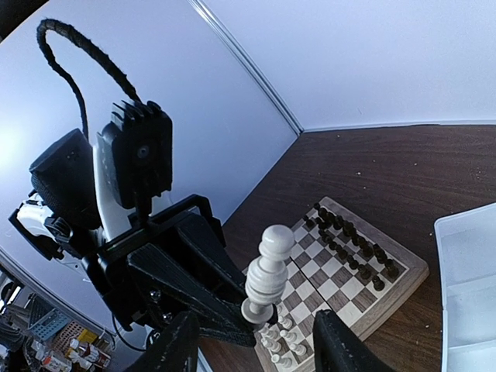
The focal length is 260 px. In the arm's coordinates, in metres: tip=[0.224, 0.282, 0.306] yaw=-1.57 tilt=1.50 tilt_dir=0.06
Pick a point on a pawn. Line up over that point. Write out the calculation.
Pawn: at (377, 283)
Spot straight below the gripper: below the image
Offset right in the image ≈ 0.026 m
Offset up in the image ≈ 0.159 m
Image right, in the arm's axes = (cos(yaw), sin(yaw)) = (cos(-1.57), sin(-1.57)) = (0.001, -1.000)
Image up, in the arm's axes = (-sin(yaw), cos(yaw)) = (1.000, 0.001)
Move = offset right · image right + offset up · image up = 0.026 · (0.001, -1.000) + 0.159 · (1.000, 0.001) = (0.159, -0.026) m
Target = tip + move = (0.224, 0.282) + (0.159, -0.026) = (0.383, 0.256) m
Length of the move = √(0.159² + (-0.026)²) = 0.161 m
Already lined up (within 0.02 m)? 0.161 ≥ 0.02, so no
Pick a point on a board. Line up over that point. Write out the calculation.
Board: at (321, 283)
Spot straight below the gripper: below the image
Offset right in the image ≈ -0.060 m
Offset up in the image ≈ 0.219 m
Image right, in the arm's axes = (cos(yaw), sin(yaw)) = (cos(-1.57), sin(-1.57)) = (0.001, -1.000)
Image up, in the arm's axes = (-sin(yaw), cos(yaw)) = (1.000, 0.001)
Move = offset right · image right + offset up · image up = -0.060 · (0.001, -1.000) + 0.219 · (1.000, 0.001) = (0.219, 0.060) m
Target = tip + move = (0.224, 0.282) + (0.219, 0.060) = (0.443, 0.342) m
Length of the move = √(0.219² + 0.060²) = 0.227 m
Already lined up (within 0.02 m)? 0.227 ≥ 0.02, so no
